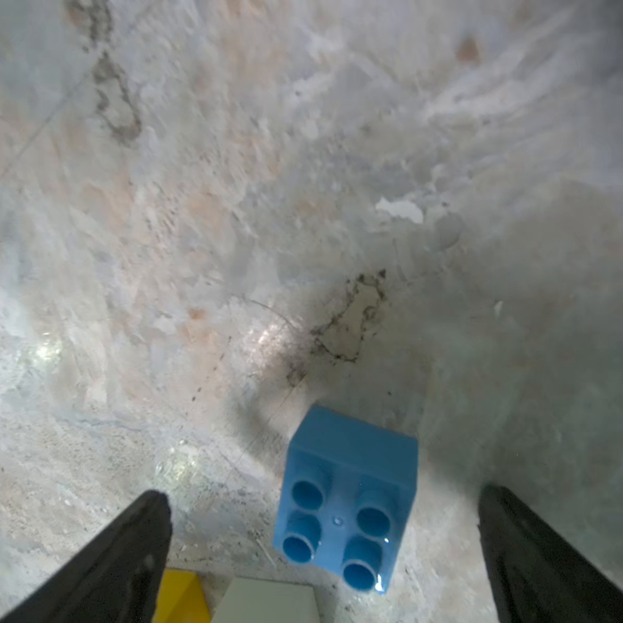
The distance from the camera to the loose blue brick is 4 inches.
